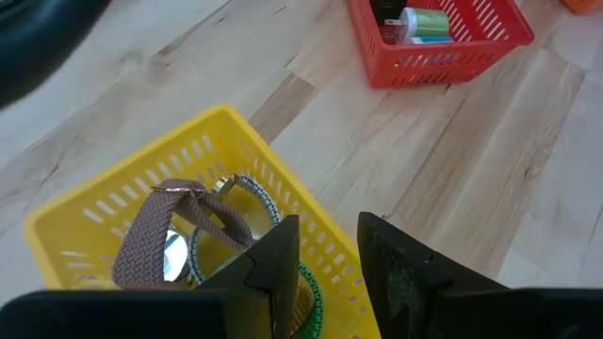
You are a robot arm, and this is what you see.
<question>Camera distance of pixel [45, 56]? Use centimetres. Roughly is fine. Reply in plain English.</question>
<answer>The camera sees pixel [45, 56] at a depth of 25 cm.</answer>
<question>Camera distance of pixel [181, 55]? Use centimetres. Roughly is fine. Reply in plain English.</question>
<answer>The camera sees pixel [181, 55] at a depth of 26 cm.</answer>
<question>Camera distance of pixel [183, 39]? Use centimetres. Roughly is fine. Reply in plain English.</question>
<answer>The camera sees pixel [183, 39] at a depth of 26 cm.</answer>
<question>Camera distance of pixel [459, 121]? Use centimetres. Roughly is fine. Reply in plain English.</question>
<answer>The camera sees pixel [459, 121] at a depth of 24 cm.</answer>
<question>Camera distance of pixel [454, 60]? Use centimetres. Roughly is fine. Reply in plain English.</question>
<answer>The camera sees pixel [454, 60] at a depth of 22 cm.</answer>
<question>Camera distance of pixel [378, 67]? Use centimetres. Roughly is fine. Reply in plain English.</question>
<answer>The camera sees pixel [378, 67] at a depth of 22 cm.</answer>
